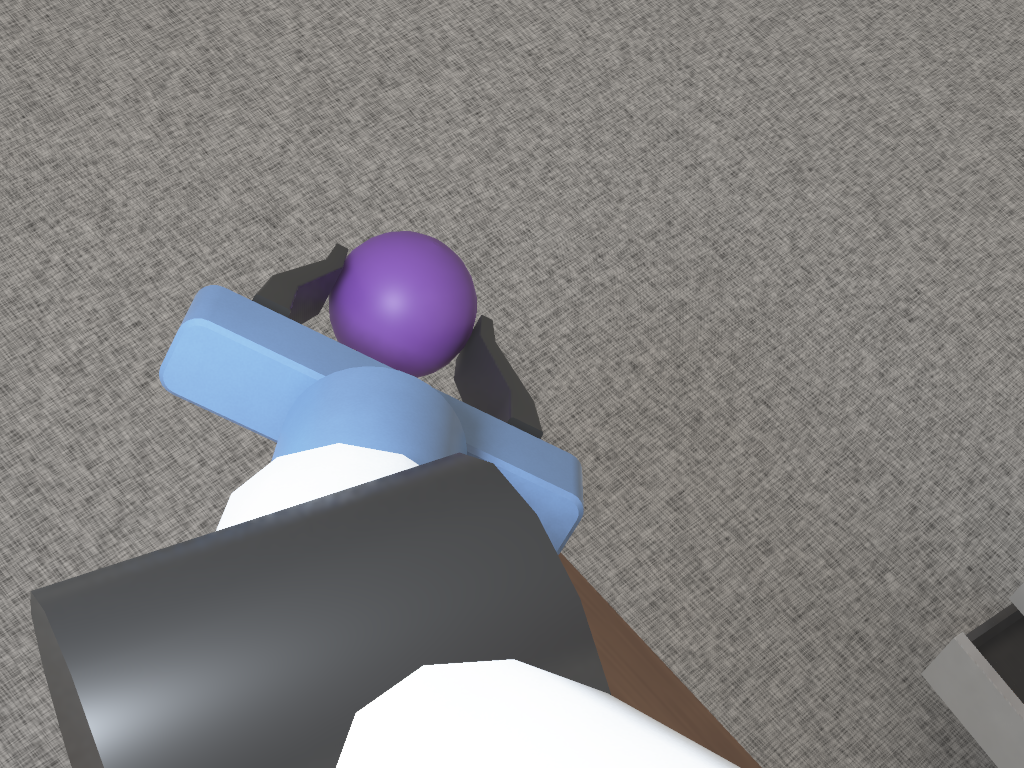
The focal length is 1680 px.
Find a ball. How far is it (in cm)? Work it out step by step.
Pixel: (404, 302)
Endpoints: (342, 269), (471, 330)
Size in pixels = sqrt((471 - 342)^2 + (330 - 269)^2) = 143 px
Physical size ≈ 5.4 cm
Distance from the camera = focal length * physical size / size in pixels = 1680 * 5.4 / 143 = 63.4 cm
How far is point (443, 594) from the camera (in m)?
0.378
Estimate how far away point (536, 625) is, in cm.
37.9
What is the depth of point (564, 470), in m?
0.559
